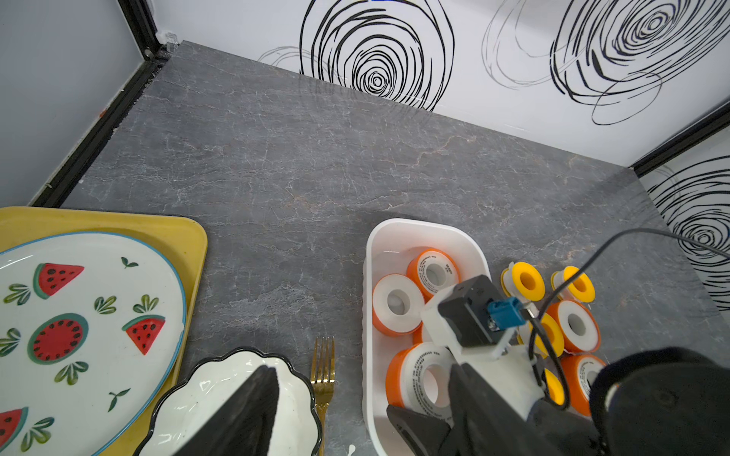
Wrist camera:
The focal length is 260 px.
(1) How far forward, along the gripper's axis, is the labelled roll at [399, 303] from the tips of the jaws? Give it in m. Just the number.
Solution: 0.194
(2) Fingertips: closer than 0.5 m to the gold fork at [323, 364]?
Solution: Yep.
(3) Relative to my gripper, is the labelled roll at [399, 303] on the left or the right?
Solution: right
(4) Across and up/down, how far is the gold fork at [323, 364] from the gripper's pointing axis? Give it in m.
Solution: left by 0.044, then down by 0.170
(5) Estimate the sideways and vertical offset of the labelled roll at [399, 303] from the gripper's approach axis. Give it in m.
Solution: right by 0.048, then down by 0.141
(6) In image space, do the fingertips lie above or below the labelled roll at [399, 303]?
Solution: Below.
